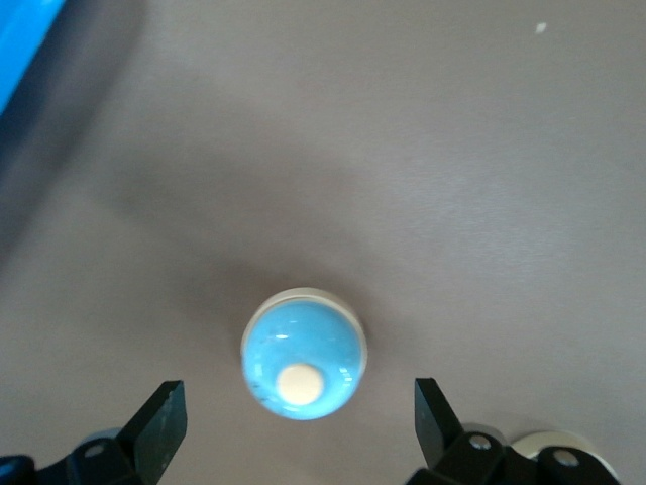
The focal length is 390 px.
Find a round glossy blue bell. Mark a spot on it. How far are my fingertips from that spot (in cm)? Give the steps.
Where the fingertips would meet: pixel (299, 386), depth ≈ 16.4 cm
Round glossy blue bell: pixel (303, 352), depth ≈ 17.4 cm
Forward = object depth − fingertip depth = 17.4 − 16.4 = 1.0 cm
Right of the fingertips ≈ 0.1 cm
Down from the fingertips ≈ -1.2 cm
Total distance = √(forward² + right² + down²) = √(1.0² + 0.1² + (-1.2)²) = 1.6 cm
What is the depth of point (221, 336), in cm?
21.4
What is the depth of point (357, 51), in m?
0.190
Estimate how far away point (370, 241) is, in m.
0.204
